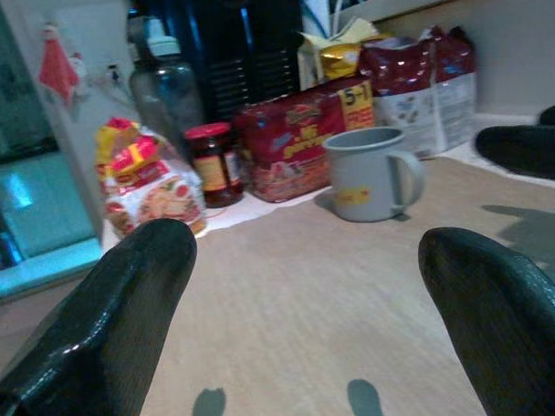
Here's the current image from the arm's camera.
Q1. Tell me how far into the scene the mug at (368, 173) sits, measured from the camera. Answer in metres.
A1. 0.360 m

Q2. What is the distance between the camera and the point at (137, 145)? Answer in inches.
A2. 15.9 in

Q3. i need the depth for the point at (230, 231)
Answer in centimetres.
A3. 43.0 cm

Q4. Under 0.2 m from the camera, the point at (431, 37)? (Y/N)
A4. N

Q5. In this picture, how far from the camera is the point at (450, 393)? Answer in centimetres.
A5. 18.7 cm

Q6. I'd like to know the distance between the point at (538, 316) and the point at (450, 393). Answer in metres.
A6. 0.153 m

